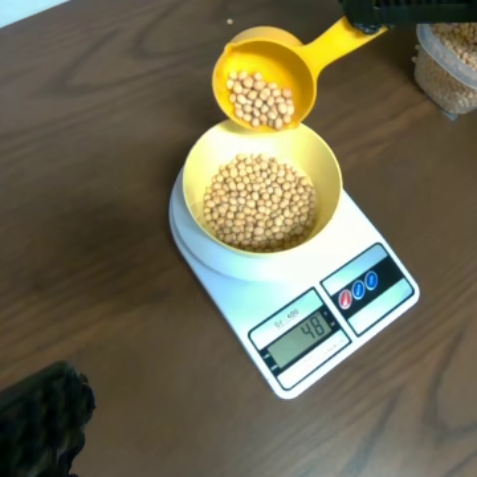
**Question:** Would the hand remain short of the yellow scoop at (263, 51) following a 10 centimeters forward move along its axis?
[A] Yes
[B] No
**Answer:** [A] Yes

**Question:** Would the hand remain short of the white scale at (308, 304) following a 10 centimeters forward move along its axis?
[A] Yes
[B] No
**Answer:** [A] Yes

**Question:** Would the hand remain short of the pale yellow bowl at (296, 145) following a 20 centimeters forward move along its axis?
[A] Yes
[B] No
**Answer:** [A] Yes

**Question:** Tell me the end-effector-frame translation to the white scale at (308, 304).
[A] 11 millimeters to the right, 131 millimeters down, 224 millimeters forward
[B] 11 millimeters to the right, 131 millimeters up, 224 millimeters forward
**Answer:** [A] 11 millimeters to the right, 131 millimeters down, 224 millimeters forward

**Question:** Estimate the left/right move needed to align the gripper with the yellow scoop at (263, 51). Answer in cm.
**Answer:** 1.9 centimeters to the left

